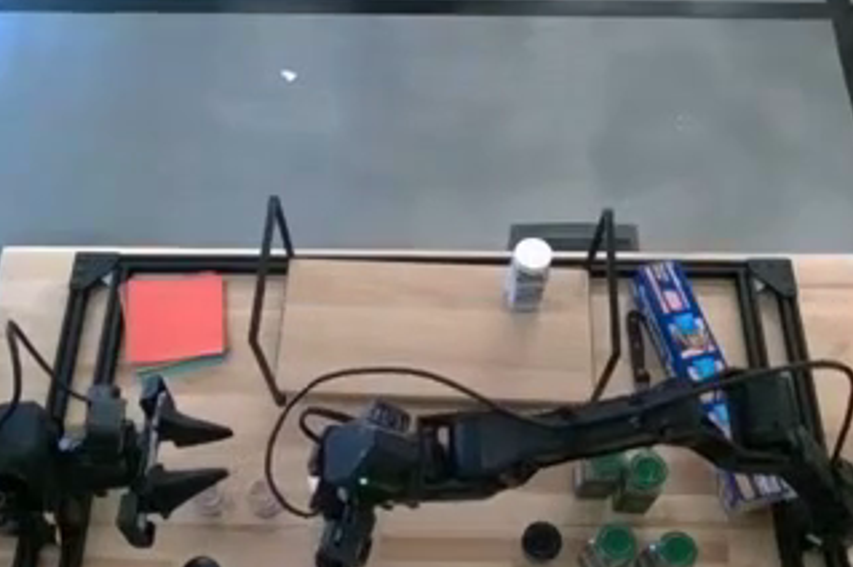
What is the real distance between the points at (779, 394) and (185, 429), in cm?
57.2
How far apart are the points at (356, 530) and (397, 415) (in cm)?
13.7
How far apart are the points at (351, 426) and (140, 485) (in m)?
0.22
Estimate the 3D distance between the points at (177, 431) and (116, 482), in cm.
8.0
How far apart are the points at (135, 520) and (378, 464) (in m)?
0.24
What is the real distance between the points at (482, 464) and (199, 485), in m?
0.29
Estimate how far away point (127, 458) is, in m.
0.84
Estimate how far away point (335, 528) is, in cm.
86.7
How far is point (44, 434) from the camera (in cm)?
80.5
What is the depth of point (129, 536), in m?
0.81
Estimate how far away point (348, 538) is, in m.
0.87
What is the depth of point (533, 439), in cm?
75.1
